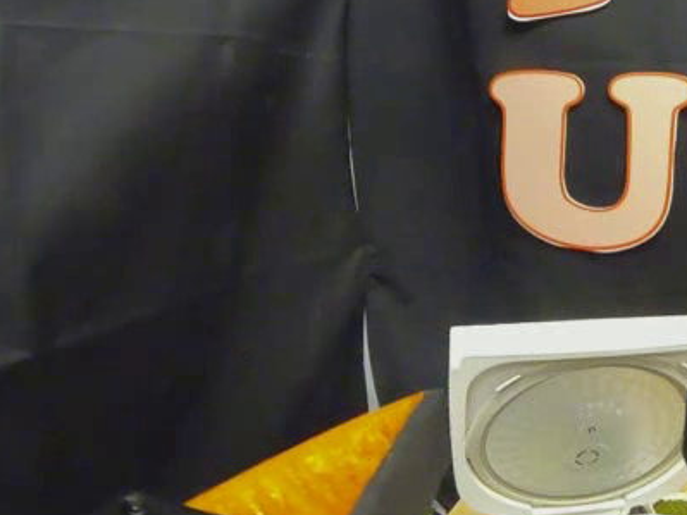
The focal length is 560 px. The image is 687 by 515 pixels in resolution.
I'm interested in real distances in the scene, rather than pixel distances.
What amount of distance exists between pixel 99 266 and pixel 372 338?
1.957 feet

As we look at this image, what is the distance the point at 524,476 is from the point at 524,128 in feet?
1.999

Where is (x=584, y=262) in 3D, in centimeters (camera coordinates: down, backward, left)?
(1.5, -81.3, -37.8)

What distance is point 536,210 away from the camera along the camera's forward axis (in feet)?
2.760

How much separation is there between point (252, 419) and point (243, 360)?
4.45 inches

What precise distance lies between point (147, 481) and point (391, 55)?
2.904 feet

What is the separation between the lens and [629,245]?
74.7 cm

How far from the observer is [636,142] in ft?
2.275

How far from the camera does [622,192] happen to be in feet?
2.397

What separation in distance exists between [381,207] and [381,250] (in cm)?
9.2

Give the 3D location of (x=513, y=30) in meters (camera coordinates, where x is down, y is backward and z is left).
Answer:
(-0.416, -0.786, -0.257)

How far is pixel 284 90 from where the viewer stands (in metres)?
0.872

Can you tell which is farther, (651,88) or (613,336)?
(651,88)

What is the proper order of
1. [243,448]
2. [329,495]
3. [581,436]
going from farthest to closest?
[243,448] > [581,436] > [329,495]

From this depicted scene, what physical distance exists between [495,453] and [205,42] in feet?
2.262

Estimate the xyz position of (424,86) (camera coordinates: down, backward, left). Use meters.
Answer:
(-0.336, -0.916, -0.132)

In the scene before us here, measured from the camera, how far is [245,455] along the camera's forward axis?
85.3cm

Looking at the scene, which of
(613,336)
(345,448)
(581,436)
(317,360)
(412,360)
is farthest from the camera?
(412,360)

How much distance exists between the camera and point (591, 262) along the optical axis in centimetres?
80.5

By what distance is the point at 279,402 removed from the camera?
90.9cm

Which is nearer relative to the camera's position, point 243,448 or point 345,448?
point 345,448

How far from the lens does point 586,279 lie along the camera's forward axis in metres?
0.818

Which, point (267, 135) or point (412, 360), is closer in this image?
point (267, 135)
